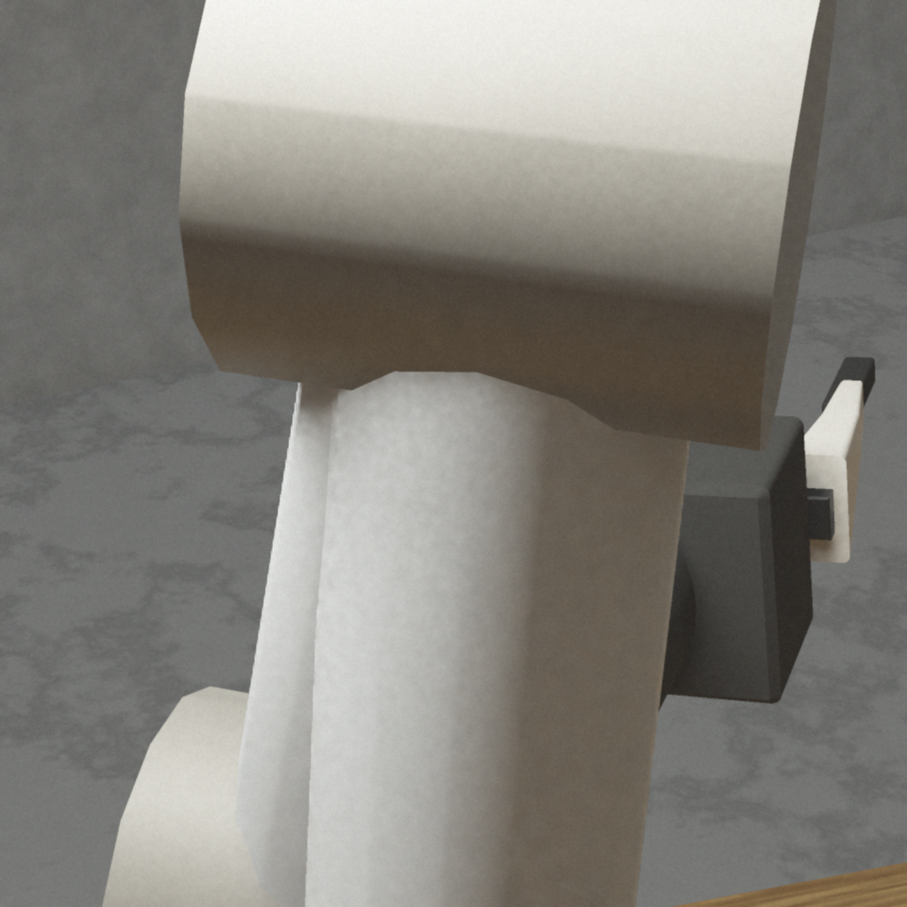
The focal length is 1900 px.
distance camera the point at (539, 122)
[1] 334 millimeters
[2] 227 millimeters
[2]

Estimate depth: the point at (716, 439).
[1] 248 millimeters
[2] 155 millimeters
[1]

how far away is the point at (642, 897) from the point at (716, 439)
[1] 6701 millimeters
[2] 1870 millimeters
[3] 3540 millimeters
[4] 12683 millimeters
[2]

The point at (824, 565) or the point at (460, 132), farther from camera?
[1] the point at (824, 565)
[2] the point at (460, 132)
[1]

